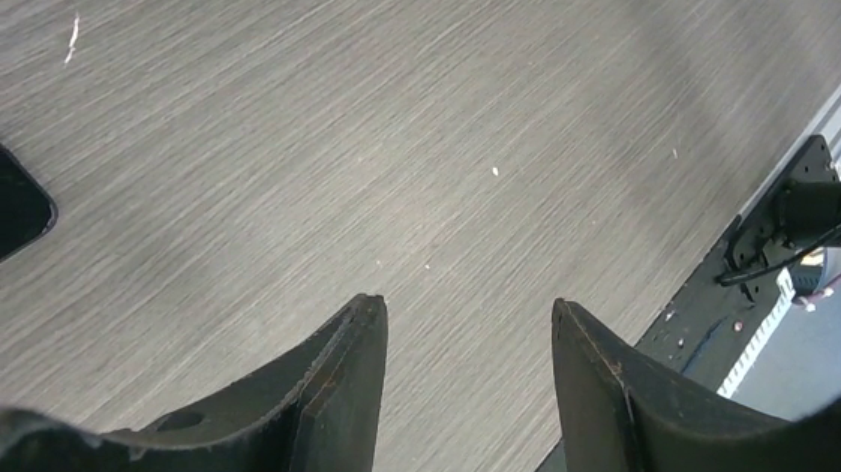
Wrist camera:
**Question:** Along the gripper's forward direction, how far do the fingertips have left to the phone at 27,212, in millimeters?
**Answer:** about 89 millimetres

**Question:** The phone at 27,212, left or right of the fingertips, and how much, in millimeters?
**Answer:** left 193 millimetres

